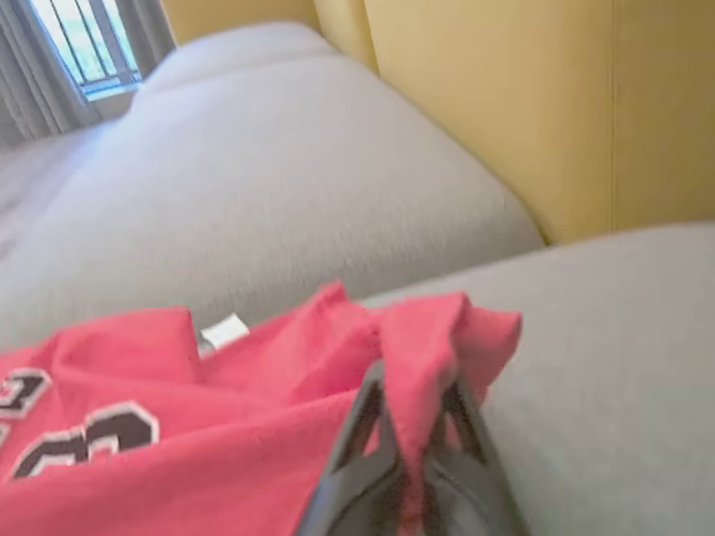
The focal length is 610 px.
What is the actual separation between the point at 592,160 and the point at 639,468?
1.125 ft

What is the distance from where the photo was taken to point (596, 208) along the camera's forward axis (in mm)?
511

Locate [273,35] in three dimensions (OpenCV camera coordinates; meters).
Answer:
(-0.256, -0.716, 1.976)

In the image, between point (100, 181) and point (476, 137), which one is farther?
point (100, 181)

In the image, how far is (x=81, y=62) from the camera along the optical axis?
11.466 feet

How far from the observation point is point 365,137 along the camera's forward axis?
751 mm

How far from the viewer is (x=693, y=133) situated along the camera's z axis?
461 millimetres

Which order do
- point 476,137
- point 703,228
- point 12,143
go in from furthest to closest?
point 12,143
point 476,137
point 703,228

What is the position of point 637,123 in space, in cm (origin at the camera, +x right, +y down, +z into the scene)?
(21.6, -11.1, 46.3)

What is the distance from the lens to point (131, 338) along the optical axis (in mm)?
287

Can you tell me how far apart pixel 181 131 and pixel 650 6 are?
714 mm

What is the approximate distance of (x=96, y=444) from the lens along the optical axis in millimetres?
237

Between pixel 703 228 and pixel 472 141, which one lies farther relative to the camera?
pixel 472 141

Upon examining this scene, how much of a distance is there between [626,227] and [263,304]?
311mm

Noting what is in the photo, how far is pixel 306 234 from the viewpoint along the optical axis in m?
0.543

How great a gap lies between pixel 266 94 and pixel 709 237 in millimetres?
857

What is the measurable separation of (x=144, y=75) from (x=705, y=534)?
11.859 feet

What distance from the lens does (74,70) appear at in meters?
3.484

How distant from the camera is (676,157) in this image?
1.541 ft

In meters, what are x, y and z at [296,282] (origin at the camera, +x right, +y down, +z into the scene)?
(-0.050, 0.013, 0.511)

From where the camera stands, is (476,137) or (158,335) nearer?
(158,335)

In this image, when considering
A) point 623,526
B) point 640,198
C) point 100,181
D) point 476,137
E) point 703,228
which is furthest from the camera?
point 100,181

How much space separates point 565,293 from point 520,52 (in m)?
0.306
